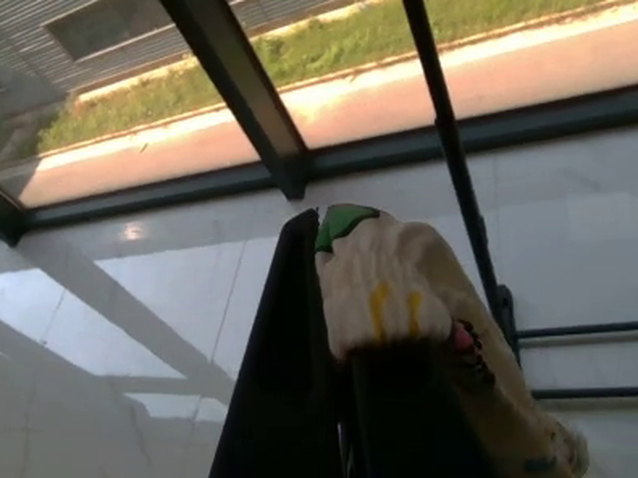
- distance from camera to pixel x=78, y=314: 4.7 feet
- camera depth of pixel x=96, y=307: 4.7 feet
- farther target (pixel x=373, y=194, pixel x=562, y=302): pixel x=373, y=194
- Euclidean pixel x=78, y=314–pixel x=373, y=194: 2.9 feet
